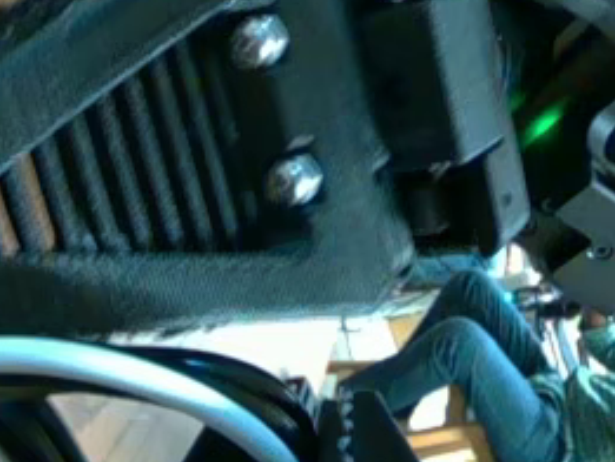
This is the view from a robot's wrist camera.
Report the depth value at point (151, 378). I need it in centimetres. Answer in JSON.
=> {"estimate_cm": 7.6}
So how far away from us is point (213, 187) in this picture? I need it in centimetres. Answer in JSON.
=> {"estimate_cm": 10.2}
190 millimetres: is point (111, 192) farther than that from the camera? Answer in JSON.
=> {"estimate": false}
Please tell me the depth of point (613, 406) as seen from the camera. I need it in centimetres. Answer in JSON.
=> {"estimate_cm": 187.5}
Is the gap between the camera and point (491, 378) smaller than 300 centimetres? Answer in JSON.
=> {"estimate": true}
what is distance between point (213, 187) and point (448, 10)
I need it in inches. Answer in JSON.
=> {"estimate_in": 1.8}
